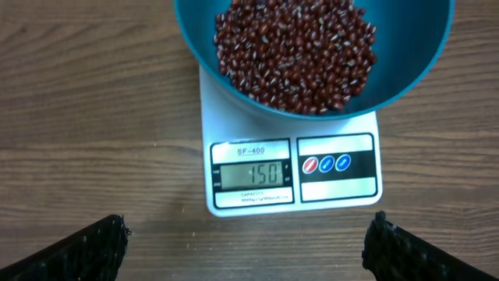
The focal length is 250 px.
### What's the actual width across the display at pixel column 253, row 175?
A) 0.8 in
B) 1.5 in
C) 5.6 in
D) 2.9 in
A

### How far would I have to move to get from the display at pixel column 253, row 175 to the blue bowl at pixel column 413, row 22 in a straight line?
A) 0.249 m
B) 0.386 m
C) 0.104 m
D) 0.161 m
D

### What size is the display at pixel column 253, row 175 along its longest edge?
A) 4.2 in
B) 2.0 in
B

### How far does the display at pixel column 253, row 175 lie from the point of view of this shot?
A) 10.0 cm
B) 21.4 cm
B

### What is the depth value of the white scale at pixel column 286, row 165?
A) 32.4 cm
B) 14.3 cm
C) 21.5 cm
C

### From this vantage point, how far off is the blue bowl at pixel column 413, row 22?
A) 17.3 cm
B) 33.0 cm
A

